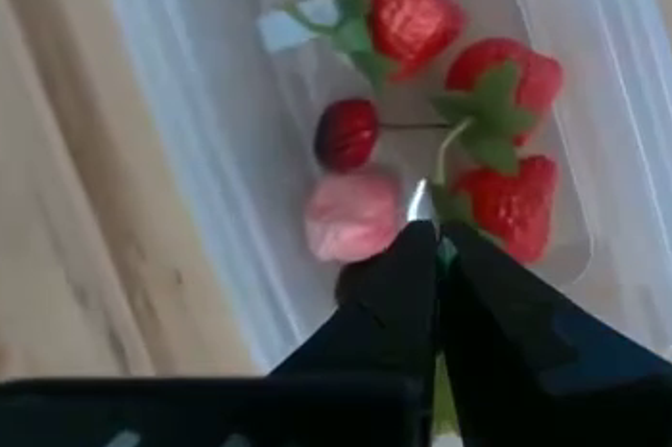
Input: How far off is the stem seen at (467, 121) from whoever took this picture, in centimetres? Leave out the unit.
Output: 18.5
Input: Quick one: is the red berry seen at (346, 131) under 4 cm wide? (Y/N)
Output: Y
Input: camera to the red berry seen at (346, 131) distance pls
I need it in centimetres. Leave out the unit.
Output: 19.2
